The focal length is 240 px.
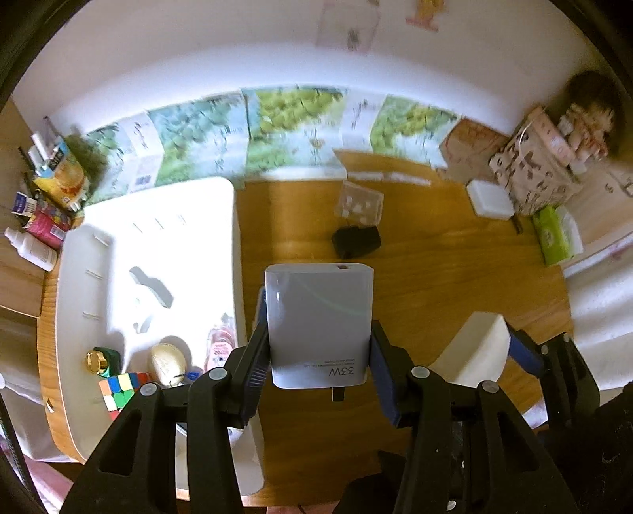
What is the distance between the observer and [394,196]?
13.98 inches

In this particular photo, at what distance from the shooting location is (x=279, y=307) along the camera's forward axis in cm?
9.6

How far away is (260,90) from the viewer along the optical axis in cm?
27.1

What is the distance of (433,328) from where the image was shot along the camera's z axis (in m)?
0.294

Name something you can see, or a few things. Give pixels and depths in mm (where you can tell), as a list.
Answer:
- white bin (234, 245): 222 mm
- black adapter (356, 240): 295 mm
- gold cap (101, 360)
- white charger (319, 322): 96 mm
- colour cube (118, 390)
- wooden table (435, 277): 320 mm

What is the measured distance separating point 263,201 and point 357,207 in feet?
0.427

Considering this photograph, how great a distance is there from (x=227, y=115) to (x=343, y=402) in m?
0.424

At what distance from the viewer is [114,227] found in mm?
247

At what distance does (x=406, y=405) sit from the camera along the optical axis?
0.209 feet

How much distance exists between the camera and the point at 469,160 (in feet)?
1.386

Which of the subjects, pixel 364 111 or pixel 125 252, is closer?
pixel 125 252

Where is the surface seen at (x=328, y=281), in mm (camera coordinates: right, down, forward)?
(4, 7, 94)

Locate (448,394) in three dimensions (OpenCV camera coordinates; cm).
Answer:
(4.1, 4.1, 6.0)

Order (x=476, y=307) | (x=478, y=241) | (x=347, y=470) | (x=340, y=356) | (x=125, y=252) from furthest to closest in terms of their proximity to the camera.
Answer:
(x=478, y=241) > (x=476, y=307) > (x=125, y=252) > (x=347, y=470) > (x=340, y=356)

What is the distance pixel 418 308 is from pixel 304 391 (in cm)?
17.9

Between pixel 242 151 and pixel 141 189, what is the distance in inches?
7.12

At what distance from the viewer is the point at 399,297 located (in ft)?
0.991
